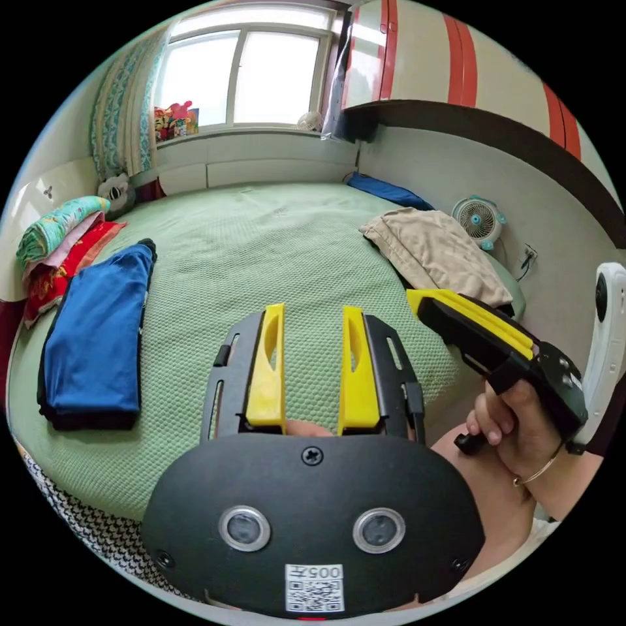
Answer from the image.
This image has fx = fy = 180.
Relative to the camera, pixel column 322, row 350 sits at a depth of 0.24 m.
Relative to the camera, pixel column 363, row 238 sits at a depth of 0.48 m.
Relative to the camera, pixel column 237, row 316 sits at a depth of 0.26 m.
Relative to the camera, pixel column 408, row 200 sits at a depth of 0.91 m.
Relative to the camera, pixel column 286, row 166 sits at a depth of 1.20 m.
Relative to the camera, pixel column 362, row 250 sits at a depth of 0.42 m.
